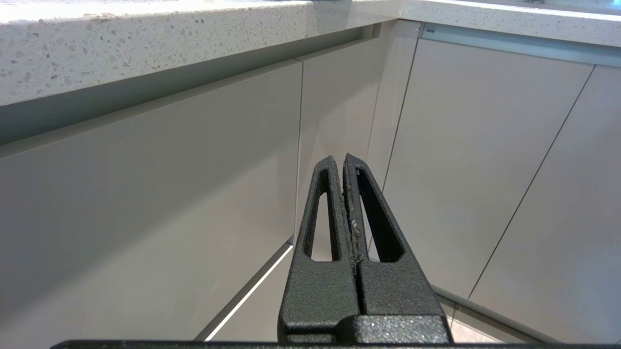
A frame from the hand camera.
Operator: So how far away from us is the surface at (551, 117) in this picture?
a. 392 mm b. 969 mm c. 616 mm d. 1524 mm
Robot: c
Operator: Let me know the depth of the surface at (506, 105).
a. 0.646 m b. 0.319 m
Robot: a
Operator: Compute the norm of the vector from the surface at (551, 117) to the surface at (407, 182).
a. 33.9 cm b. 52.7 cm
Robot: a
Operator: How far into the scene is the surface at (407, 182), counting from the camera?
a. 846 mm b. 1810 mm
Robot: a
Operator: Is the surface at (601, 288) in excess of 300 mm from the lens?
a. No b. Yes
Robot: b
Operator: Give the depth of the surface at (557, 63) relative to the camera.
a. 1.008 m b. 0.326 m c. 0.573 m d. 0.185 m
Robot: c
